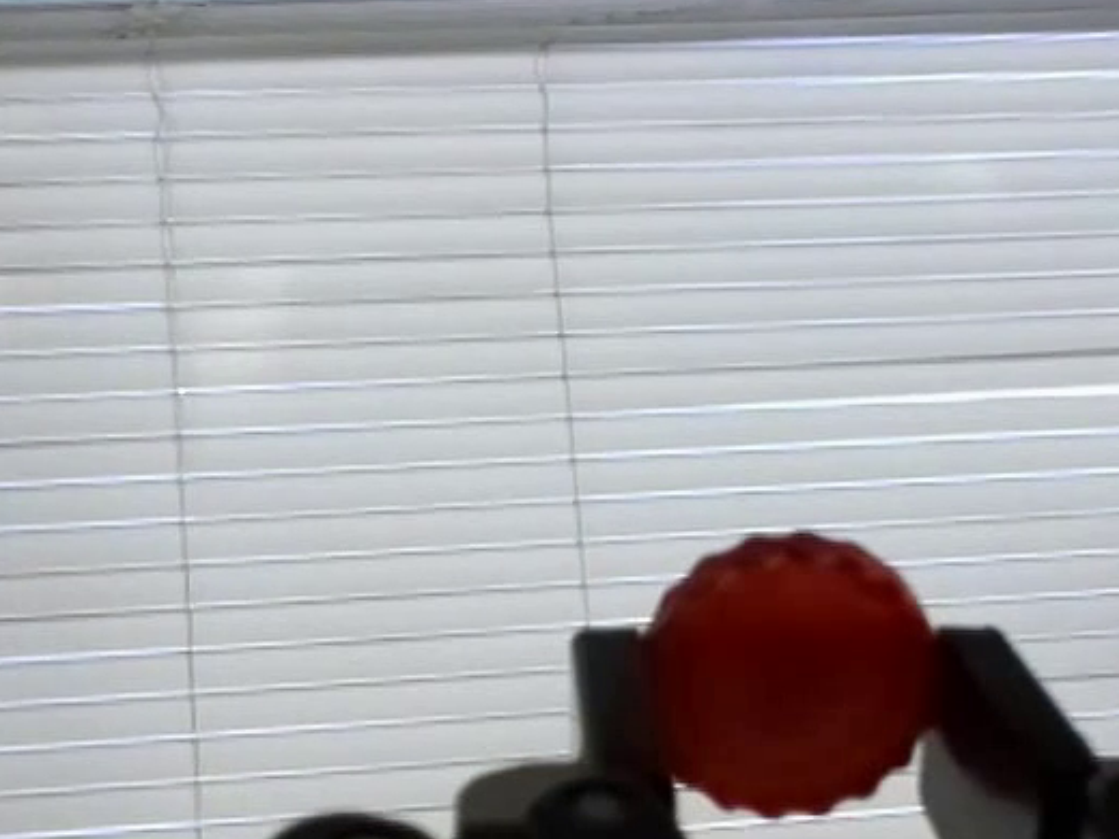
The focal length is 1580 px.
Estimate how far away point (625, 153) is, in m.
0.808
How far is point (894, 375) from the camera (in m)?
0.821
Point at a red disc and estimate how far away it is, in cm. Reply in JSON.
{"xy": [786, 633], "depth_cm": 15.9}
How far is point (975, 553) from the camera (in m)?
0.822
